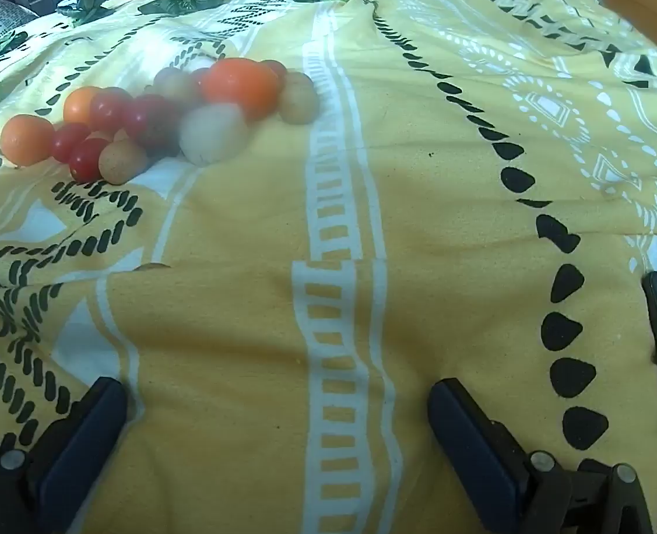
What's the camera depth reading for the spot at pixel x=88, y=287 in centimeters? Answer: 8.8
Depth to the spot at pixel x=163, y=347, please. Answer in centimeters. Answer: 9.3
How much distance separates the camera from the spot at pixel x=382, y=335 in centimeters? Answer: 10.3
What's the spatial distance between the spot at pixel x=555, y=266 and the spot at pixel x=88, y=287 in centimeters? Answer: 15.2
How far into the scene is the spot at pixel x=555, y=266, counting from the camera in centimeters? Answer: 10.8
